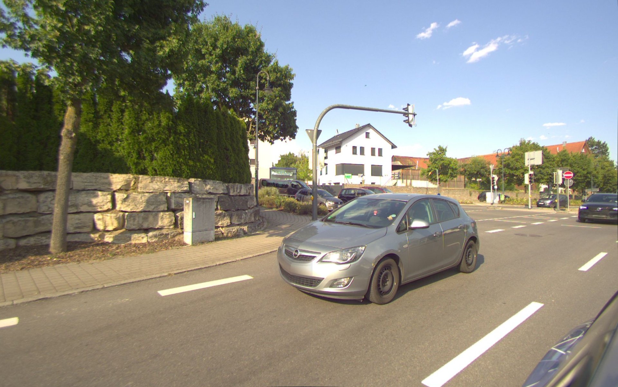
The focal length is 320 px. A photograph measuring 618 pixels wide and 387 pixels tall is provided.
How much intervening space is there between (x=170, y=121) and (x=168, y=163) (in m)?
1.25

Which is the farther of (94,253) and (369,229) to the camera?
(94,253)

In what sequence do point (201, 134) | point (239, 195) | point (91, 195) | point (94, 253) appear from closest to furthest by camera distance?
point (94, 253) < point (91, 195) < point (201, 134) < point (239, 195)

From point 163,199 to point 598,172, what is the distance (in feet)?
222

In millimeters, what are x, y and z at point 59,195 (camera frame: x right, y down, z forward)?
(-5204, 109, 6768)

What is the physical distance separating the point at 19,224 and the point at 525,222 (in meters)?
19.8

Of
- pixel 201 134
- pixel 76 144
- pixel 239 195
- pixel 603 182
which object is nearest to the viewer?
pixel 76 144

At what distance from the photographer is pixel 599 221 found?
17275 mm

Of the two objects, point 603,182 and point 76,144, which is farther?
point 603,182

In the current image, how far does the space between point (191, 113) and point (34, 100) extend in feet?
12.5

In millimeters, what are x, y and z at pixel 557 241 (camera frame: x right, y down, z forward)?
(7911, 1541, 10017)

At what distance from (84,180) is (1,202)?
1666 mm

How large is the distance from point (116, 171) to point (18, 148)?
81.0 inches

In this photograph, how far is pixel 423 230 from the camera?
489 centimetres

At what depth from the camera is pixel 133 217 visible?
319 inches

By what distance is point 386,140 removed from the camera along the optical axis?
5542 centimetres

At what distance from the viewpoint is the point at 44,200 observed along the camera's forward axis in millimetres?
7556

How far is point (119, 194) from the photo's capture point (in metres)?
8.14

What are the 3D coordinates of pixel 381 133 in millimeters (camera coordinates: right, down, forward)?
(13188, -9280, 54683)

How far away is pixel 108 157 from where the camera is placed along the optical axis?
8.73 metres

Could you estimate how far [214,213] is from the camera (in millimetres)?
8880

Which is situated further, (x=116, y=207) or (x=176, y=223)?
(x=176, y=223)

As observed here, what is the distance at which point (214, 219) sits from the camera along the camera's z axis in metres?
8.87
